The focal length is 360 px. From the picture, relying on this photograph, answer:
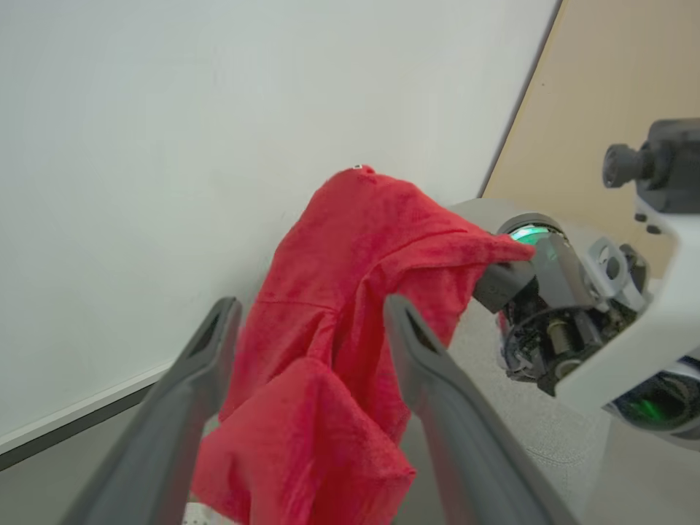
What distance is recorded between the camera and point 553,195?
4.135 feet

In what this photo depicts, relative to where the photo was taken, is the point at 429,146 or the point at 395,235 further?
the point at 429,146

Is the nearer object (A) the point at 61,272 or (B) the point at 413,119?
(A) the point at 61,272

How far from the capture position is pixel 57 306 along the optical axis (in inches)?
17.88

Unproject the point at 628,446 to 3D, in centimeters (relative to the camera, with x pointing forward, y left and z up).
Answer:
(88.4, -66.9, -44.4)

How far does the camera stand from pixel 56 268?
0.435 metres

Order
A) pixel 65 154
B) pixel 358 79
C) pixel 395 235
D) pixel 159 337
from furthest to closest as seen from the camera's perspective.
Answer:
pixel 358 79, pixel 159 337, pixel 65 154, pixel 395 235

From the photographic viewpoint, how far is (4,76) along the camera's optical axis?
1.059ft

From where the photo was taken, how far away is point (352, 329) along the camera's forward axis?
0.568 ft

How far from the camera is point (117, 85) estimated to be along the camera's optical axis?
0.415 metres

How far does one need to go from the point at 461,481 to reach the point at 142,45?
0.552 metres

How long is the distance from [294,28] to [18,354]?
2.170 feet

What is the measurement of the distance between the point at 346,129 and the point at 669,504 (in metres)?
1.095

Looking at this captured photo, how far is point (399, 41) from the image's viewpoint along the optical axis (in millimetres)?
815

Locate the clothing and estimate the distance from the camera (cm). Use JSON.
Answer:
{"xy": [332, 343], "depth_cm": 17.7}

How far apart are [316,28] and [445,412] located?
2.325 ft

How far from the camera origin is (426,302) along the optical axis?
16.7 cm

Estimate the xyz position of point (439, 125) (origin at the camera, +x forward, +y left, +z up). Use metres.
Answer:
(1.134, -0.268, 0.415)
